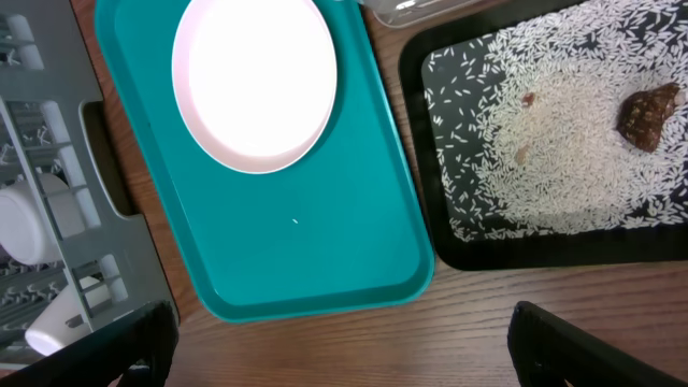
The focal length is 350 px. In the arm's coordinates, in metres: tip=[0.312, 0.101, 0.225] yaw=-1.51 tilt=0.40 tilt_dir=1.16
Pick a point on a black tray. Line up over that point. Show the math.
Black tray: at (643, 245)
Spot straight below the gripper: (437, 171)
Gap right in the image ≈ 0.152 m
Gap up in the image ≈ -0.042 m
Image right, in the arm's axes = (cos(yaw), sin(yaw)) = (cos(-1.51), sin(-1.51)) = (0.061, -0.998)
Image up, in the arm's axes = (-sin(yaw), cos(yaw)) = (0.998, 0.061)
Move = gap right × image right + gap up × image up = 0.152 × (0.061, -0.998) + (-0.042) × (0.998, 0.061) = (-0.033, -0.154) m
Target = tip + move = (0.312, 0.101) + (-0.033, -0.154) = (0.279, -0.053) m
Distance to move = √((-0.033)² + (-0.154)²) = 0.157 m
Lined up already (within 0.02 m)? 0.157 ≥ 0.02, so no
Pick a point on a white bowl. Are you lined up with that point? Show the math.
White bowl: at (254, 58)
Spot straight below the gripper: (437, 171)
Gap right in the image ≈ -0.181 m
Gap up in the image ≈ 0.099 m
Image right, in the arm's axes = (cos(yaw), sin(yaw)) = (cos(-1.51), sin(-1.51)) = (0.061, -0.998)
Image up, in the arm's axes = (-sin(yaw), cos(yaw)) = (0.998, 0.061)
Move = gap right × image right + gap up × image up = -0.181 × (0.061, -0.998) + 0.099 × (0.998, 0.061) = (0.088, 0.187) m
Target = tip + move = (0.312, 0.101) + (0.088, 0.187) = (0.400, 0.288) m
Distance to move = √(0.088² + 0.187²) = 0.207 m
Lined up (within 0.02 m)? 0.207 ≥ 0.02, so no
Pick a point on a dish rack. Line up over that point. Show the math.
Dish rack: at (54, 140)
Spot straight below the gripper: (437, 171)
Gap right in the image ≈ -0.414 m
Gap up in the image ≈ 0.016 m
Image right, in the arm's axes = (cos(yaw), sin(yaw)) = (cos(-1.51), sin(-1.51)) = (0.061, -0.998)
Image up, in the arm's axes = (-sin(yaw), cos(yaw)) = (0.998, 0.061)
Move = gap right × image right + gap up × image up = -0.414 × (0.061, -0.998) + 0.016 × (0.998, 0.061) = (-0.009, 0.414) m
Target = tip + move = (0.312, 0.101) + (-0.009, 0.414) = (0.303, 0.515) m
Distance to move = √((-0.009)² + 0.414²) = 0.414 m
Lined up already (within 0.02 m)? 0.414 ≥ 0.02, so no
